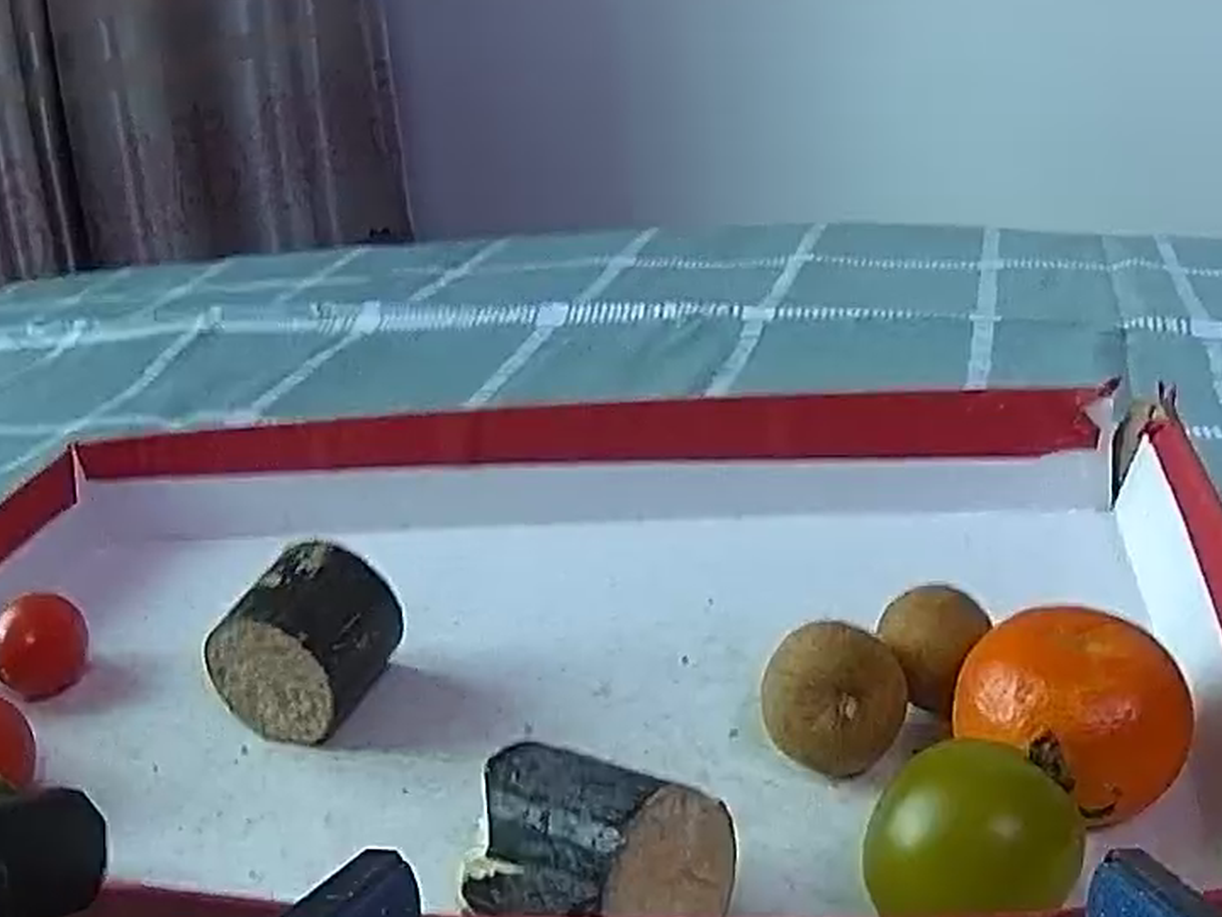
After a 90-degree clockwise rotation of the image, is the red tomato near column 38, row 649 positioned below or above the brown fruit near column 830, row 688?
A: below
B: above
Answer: B: above
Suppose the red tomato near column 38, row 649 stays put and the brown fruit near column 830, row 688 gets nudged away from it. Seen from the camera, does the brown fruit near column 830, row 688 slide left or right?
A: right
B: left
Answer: A: right
